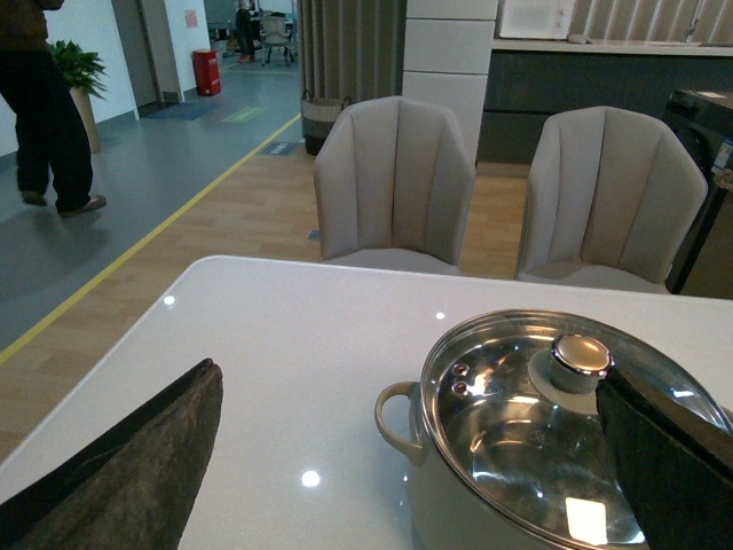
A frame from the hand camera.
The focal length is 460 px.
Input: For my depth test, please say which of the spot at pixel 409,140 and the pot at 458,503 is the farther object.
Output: the spot at pixel 409,140
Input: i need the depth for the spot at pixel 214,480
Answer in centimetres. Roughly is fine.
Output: 47 cm
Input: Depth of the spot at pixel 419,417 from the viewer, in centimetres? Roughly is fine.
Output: 37 cm
